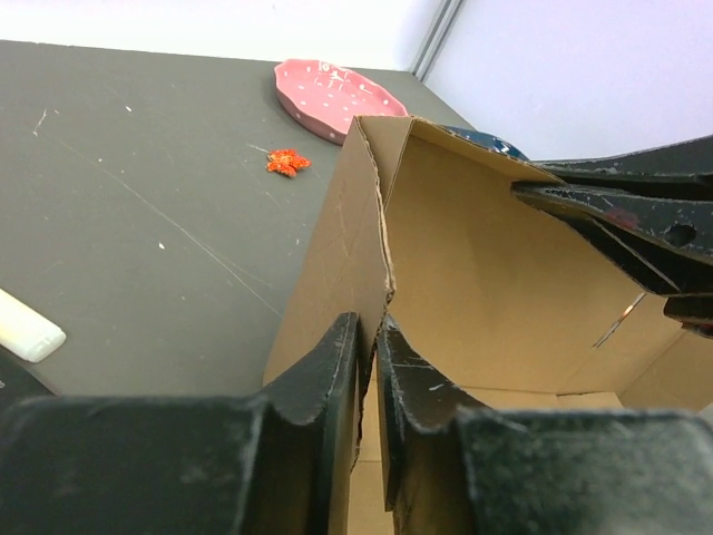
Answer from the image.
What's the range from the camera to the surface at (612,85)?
25.0 inches.

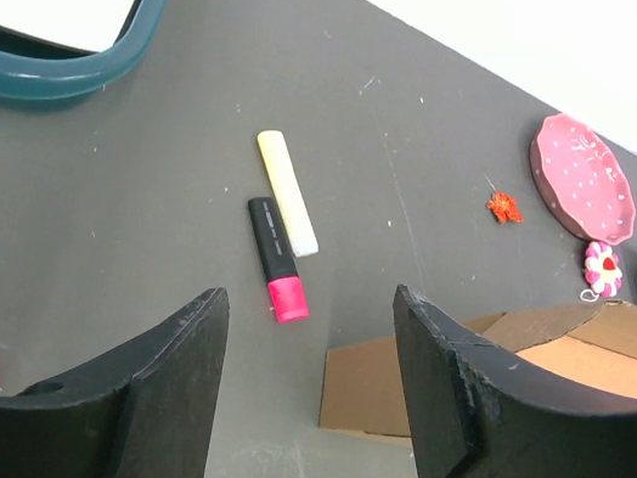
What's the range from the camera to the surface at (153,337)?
4.0 inches.

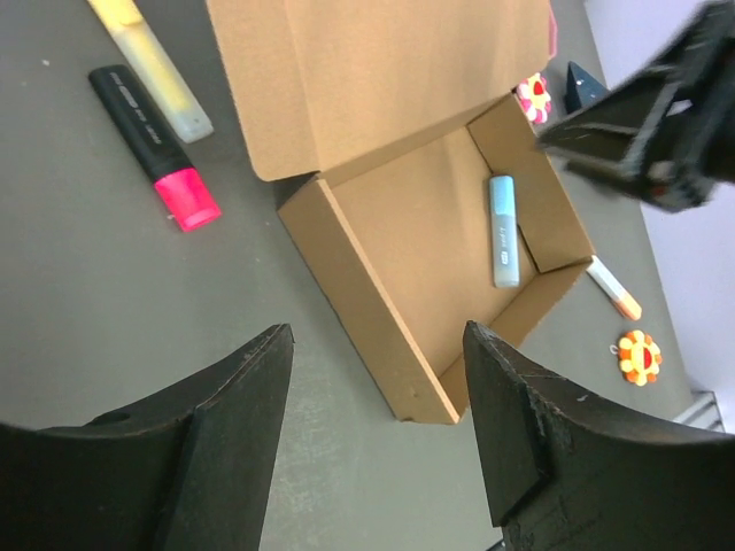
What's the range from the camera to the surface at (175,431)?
2.6 inches.

